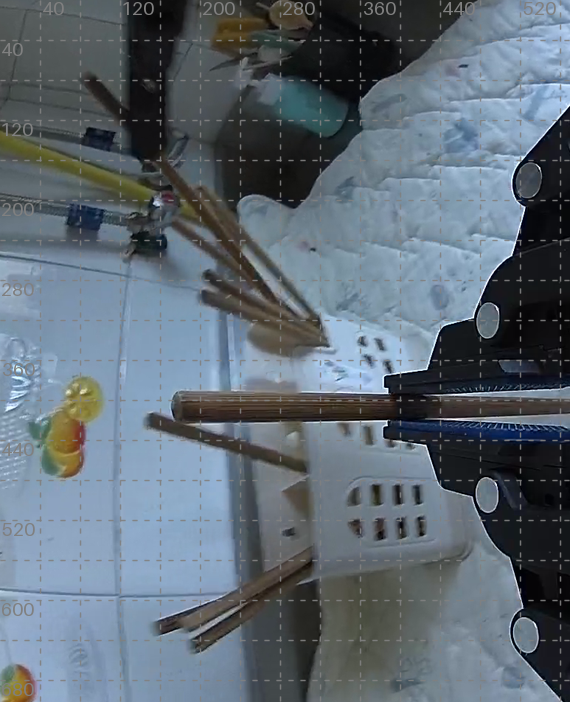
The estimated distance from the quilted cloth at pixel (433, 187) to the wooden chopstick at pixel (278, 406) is 36.3 centimeters.
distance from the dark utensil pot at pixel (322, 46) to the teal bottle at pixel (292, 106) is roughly 9.7 centimeters
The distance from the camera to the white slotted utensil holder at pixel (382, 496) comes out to 27.3 centimeters.
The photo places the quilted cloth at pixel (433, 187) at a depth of 39.9 centimeters.
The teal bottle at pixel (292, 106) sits 55.7 centimeters from the camera.
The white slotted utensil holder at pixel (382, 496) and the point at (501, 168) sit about 28.1 centimeters from each other.
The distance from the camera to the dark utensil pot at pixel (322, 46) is 49.4 centimeters.
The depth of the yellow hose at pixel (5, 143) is 40.4 centimeters.
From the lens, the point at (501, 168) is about 32.9 centimeters away.
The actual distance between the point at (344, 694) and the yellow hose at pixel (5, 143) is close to 66.0 centimeters.
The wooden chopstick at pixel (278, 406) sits 11.1 centimeters from the camera.
